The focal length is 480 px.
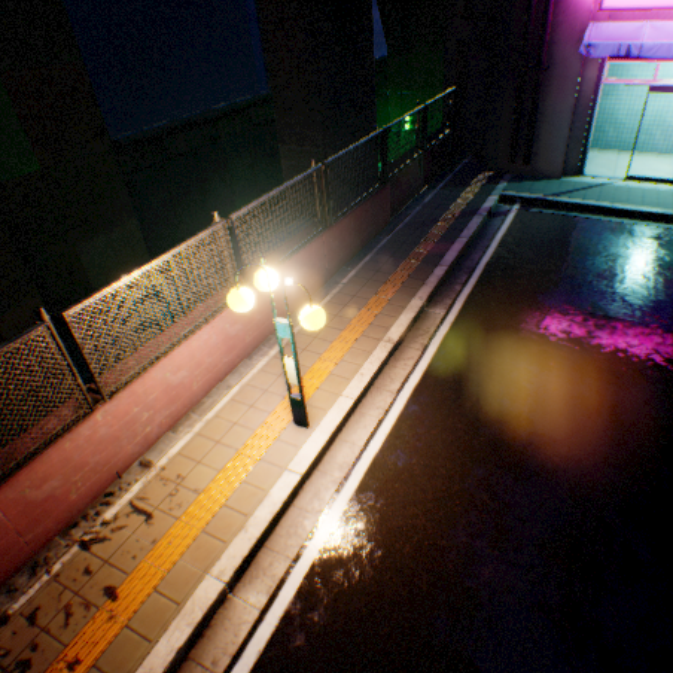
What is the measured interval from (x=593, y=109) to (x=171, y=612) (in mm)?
14016

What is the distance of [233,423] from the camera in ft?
21.5

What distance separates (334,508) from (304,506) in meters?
0.35

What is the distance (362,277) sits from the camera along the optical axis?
9387 mm

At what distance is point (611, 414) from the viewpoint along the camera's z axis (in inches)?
247

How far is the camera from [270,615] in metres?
4.74

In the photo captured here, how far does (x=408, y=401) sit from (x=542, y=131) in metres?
9.84

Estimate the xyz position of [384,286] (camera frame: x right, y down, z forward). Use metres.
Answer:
(0.95, -0.97, 9.04)

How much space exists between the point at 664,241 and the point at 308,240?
7.96 metres

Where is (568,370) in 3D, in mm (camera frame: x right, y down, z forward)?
(3548, 503, 7041)

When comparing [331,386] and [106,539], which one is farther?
[331,386]

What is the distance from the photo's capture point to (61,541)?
5.37 metres

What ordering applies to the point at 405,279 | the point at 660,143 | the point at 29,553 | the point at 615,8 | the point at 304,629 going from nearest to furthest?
the point at 304,629 < the point at 29,553 < the point at 405,279 < the point at 615,8 < the point at 660,143

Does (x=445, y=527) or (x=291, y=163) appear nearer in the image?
(x=445, y=527)

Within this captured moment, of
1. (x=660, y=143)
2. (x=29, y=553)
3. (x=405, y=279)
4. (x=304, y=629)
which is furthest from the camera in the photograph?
(x=660, y=143)

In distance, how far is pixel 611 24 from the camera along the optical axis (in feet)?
34.9

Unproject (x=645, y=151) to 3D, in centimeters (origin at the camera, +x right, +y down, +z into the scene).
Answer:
(986, -592, 1427)

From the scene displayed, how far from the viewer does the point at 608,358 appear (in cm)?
717

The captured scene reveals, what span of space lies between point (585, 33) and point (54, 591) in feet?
46.7

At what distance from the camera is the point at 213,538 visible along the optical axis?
523cm

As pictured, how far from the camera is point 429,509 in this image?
17.8 ft

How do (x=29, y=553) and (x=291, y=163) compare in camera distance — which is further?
(x=291, y=163)

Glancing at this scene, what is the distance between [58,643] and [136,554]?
35.1 inches
